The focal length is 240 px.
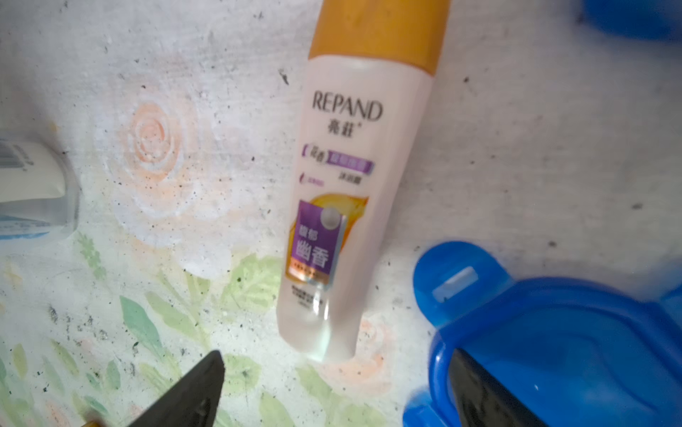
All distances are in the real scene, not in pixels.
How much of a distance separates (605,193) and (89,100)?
9.70 inches

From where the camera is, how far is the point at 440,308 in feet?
0.320

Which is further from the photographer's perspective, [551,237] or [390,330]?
[390,330]

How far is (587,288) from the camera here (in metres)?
0.081

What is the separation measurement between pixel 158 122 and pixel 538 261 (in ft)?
0.605

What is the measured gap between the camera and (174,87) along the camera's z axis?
0.119 m

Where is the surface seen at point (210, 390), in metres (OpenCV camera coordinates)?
(-0.044, 0.055, 0.084)

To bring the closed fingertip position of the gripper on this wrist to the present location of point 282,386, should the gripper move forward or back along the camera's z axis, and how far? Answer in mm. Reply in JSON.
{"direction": "forward", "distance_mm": 49}

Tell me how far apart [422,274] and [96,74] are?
0.199m

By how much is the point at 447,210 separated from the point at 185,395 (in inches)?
4.12

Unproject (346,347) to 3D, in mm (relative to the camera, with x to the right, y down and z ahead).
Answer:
(5, 46, 95)

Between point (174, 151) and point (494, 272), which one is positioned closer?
point (494, 272)

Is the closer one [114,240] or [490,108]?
[490,108]

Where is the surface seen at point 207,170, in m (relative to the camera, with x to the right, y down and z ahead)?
(-0.066, -0.026, 0.125)

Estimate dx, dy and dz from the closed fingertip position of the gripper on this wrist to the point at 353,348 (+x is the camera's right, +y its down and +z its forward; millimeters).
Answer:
(7, -3, 3)

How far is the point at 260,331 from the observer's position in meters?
0.139

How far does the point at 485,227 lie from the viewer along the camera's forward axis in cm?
8.9

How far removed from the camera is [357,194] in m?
0.075

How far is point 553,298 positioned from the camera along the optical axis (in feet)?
0.266

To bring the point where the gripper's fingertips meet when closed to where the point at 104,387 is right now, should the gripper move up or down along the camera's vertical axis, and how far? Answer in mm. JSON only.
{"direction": "down", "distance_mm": 92}

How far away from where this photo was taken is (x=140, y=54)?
0.121m

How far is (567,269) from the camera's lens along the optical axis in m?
0.084

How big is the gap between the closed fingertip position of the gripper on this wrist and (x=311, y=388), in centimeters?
5.8

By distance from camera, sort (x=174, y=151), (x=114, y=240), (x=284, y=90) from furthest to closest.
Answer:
(x=114, y=240) → (x=174, y=151) → (x=284, y=90)

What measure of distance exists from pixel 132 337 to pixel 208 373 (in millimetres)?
157

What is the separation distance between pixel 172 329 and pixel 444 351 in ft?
0.571

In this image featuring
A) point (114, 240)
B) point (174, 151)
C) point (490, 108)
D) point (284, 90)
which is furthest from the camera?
point (114, 240)
